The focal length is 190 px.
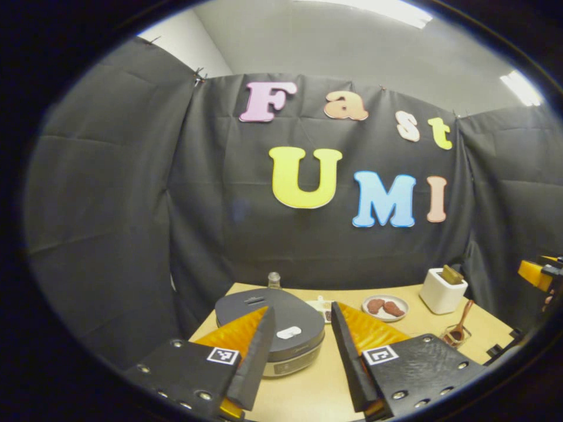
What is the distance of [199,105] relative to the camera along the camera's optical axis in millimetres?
890

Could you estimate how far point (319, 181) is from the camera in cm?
90.0

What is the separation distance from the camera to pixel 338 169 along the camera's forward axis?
88.0 cm

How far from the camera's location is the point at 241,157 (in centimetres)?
90.2

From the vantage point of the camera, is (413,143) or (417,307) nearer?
(417,307)

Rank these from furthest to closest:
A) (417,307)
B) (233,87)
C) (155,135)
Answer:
(233,87) → (155,135) → (417,307)

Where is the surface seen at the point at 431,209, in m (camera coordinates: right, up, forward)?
(0.830, 0.019, 0.800)

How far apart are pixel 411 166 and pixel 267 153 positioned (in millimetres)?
777

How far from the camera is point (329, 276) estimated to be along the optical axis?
2.944 ft

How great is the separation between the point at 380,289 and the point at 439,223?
0.587 m

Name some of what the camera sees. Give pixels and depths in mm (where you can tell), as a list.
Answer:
- small bottle [274, 280]: 665 mm
- rice cooker [278, 328]
- wooden counter [307, 392]
- plate [385, 308]: 605 mm

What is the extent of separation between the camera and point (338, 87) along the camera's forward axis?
0.817 m

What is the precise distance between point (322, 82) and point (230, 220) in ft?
3.330

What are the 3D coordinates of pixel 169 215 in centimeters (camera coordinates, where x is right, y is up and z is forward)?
(-60.3, -2.1, 88.2)

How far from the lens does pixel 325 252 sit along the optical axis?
895 millimetres

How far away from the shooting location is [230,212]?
0.900 meters

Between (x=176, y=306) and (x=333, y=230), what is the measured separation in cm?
100.3
